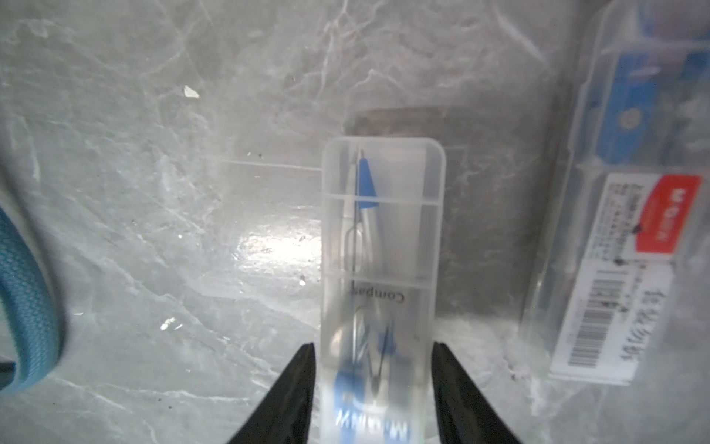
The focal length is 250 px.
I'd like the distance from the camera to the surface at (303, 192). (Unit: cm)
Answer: 10.5
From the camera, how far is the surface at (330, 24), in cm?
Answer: 8.6
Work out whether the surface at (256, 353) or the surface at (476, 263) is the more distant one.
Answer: surface at (256, 353)
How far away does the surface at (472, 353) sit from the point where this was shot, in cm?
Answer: 11.8
